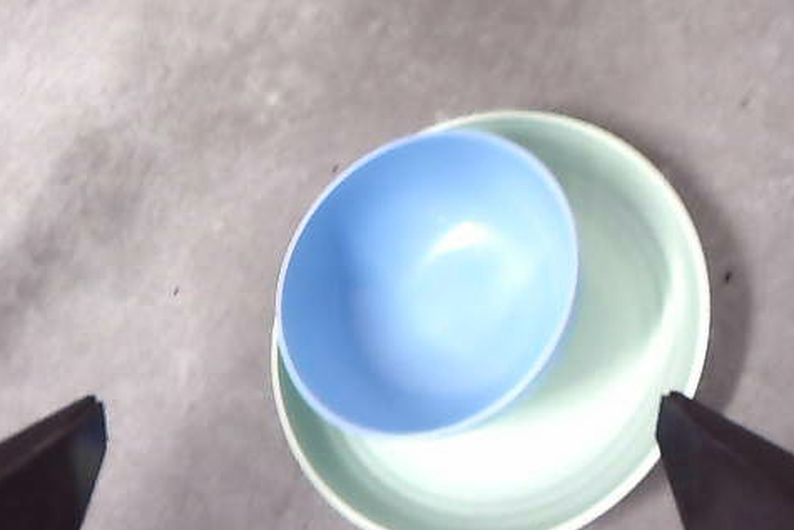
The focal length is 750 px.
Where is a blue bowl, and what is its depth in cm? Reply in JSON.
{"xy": [432, 263], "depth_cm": 37.2}
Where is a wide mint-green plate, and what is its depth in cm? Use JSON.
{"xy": [498, 489], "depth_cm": 31.9}
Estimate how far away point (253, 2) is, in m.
0.53
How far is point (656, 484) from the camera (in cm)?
29.2
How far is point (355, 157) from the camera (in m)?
0.43
